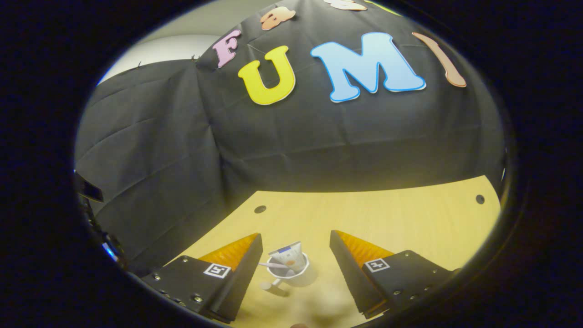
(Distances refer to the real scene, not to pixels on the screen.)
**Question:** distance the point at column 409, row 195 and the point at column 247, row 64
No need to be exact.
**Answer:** It's about 99 cm.

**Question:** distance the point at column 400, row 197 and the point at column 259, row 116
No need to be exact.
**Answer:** It's about 70 cm.

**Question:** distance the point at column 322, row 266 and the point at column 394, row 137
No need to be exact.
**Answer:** It's about 47 cm.

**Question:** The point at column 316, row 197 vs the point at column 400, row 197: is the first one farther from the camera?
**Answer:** yep

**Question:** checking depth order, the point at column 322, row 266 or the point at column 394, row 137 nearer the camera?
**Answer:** The point at column 322, row 266 is closest.

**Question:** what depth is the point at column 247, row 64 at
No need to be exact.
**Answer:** It's roughly 58 cm from the lens.

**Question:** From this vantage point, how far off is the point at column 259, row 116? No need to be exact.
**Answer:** Depth: 66 cm.

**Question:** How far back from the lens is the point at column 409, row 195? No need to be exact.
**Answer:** Depth: 35 cm.

